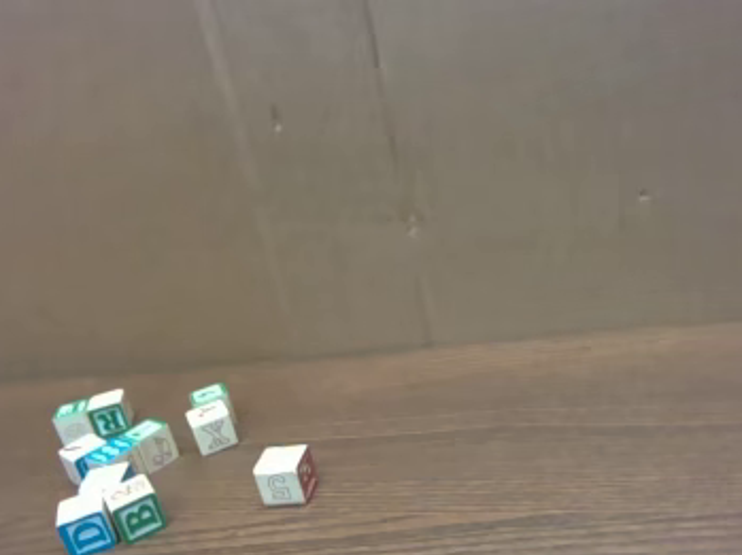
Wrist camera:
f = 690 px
I'm about to grab the T-lettered cube at <285, 468>. How wide is it? I need it in inches. Leave out the unit.
Answer: 1.6
Depth of the T-lettered cube at <285, 468> from the viewer? I need it in inches. Leave out the unit.
Answer: 17.9
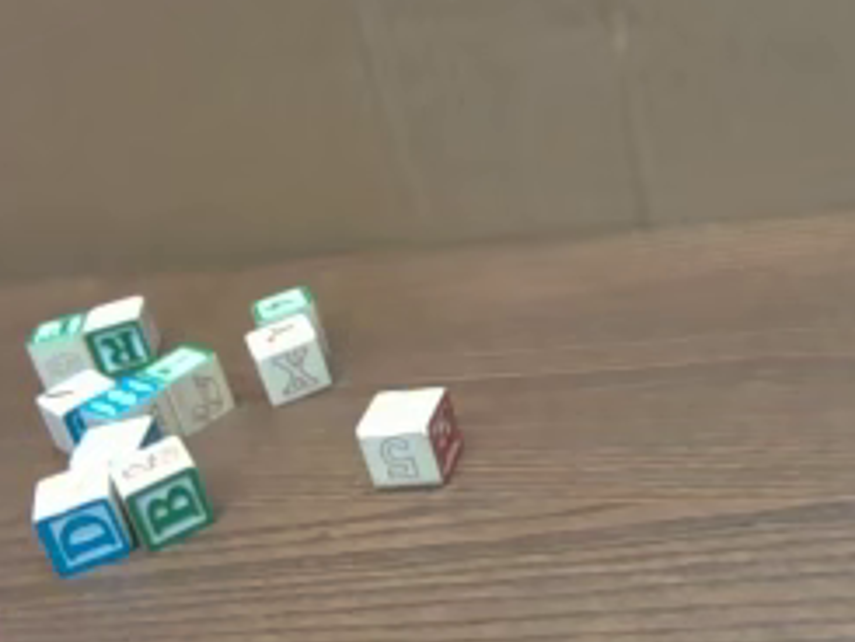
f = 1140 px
Depth of the T-lettered cube at <410, 427> from the viewer? I need it in inches. Leave out the unit.
Answer: 17.9
